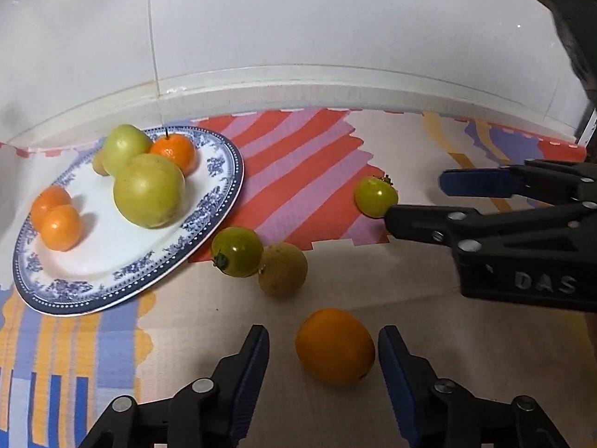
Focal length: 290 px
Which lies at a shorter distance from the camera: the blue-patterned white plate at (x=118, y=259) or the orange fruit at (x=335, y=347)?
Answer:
orange fruit
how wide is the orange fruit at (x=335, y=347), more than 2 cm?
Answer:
Yes
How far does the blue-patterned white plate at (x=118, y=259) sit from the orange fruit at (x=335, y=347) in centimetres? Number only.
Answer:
14.7
